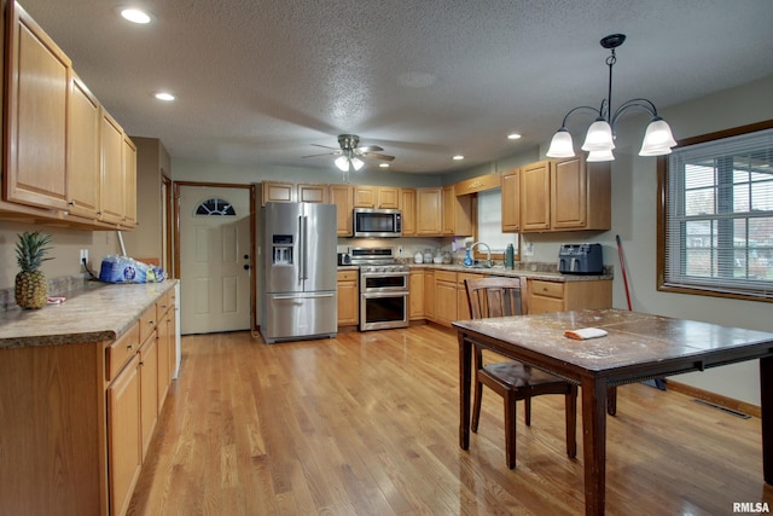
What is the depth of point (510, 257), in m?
4.96
